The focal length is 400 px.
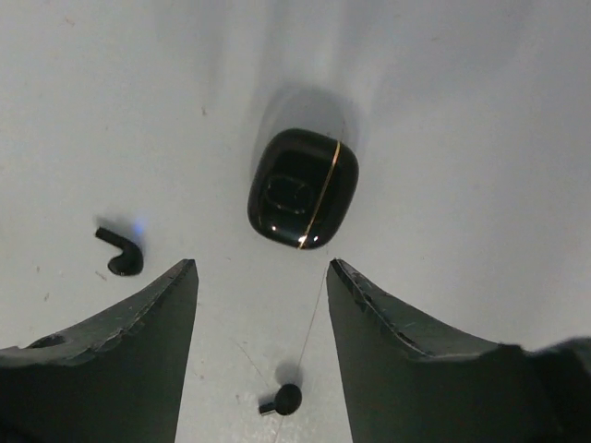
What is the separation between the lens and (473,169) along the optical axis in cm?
19.6

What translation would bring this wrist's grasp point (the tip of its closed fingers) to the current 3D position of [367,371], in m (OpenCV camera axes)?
(0.030, 0.018, -0.053)

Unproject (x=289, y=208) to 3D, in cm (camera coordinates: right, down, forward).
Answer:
(-0.3, -0.6, 17.8)

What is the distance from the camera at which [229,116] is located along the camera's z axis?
0.186m

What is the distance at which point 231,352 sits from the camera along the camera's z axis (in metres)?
0.228

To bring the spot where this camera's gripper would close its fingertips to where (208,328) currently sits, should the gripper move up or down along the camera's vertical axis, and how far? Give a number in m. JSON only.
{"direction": "down", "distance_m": 0.043}

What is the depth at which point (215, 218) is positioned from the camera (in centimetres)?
20.2

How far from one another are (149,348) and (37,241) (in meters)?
0.163

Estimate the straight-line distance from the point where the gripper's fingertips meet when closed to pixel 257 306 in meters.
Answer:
0.076

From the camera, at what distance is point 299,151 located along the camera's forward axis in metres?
0.171

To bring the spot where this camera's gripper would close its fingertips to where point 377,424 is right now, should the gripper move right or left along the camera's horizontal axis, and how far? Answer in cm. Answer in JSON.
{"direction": "right", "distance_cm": 3.1}

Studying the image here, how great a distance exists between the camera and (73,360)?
0.052 meters

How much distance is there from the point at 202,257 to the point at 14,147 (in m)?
0.110

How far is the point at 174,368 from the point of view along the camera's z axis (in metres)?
0.109

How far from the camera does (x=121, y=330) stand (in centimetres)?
7.8

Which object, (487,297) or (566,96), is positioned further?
(487,297)

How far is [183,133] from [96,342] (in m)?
0.136

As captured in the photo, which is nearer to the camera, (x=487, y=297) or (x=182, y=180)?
(x=182, y=180)

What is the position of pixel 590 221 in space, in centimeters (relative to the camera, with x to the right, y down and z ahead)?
(14.4, 0.0, 20.5)

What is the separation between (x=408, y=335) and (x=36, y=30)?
202mm

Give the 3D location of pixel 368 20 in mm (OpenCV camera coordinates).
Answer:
(31, -87, 174)

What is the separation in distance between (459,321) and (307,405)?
4.01 inches

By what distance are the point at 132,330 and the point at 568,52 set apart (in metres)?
0.205

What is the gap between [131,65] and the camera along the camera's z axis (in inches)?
7.01

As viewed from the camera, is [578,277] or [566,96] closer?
[566,96]
